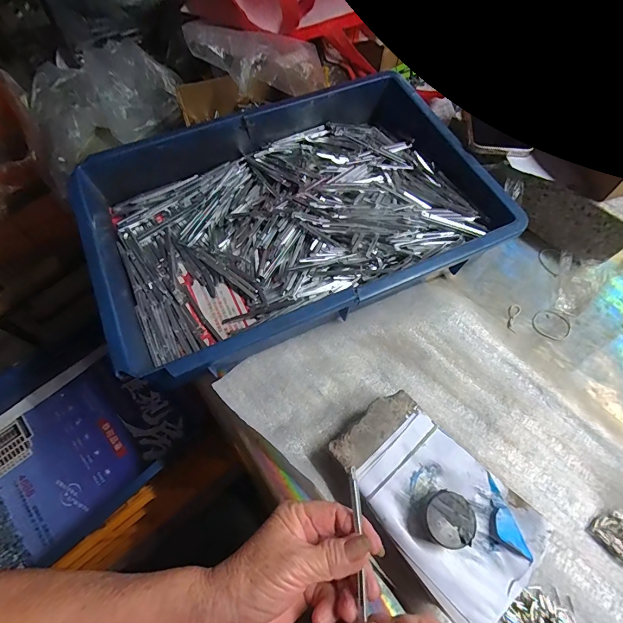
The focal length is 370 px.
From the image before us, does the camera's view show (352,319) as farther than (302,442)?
Yes

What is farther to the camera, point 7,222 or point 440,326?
point 7,222

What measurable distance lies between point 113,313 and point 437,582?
34.4 cm

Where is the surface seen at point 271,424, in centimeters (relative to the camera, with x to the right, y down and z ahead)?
(-3.9, 11.0, 35.7)

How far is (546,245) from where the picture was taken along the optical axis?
454 millimetres

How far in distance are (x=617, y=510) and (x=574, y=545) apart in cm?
5.3

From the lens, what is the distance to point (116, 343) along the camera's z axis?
0.31 m

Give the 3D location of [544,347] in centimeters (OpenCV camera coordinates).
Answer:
(25.3, 3.9, 40.0)

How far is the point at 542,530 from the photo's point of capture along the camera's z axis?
0.28m

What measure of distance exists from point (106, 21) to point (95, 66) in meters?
0.09

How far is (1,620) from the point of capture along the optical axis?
0.728 feet

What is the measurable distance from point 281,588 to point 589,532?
0.927ft

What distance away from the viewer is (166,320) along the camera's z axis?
15.44 inches

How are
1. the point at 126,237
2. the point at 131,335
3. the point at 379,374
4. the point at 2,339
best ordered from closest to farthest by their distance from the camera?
the point at 131,335 < the point at 379,374 < the point at 126,237 < the point at 2,339

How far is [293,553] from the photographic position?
23.9cm

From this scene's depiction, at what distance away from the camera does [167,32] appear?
0.52 metres

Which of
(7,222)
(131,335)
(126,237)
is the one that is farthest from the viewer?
(7,222)

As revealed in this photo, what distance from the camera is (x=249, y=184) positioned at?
459mm

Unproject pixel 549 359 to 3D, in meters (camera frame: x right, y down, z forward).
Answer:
(0.255, 0.051, 0.394)

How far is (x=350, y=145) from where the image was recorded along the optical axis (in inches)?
18.52

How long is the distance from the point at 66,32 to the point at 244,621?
71.6 cm

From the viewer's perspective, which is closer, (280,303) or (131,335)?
(131,335)

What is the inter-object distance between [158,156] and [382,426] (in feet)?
1.27
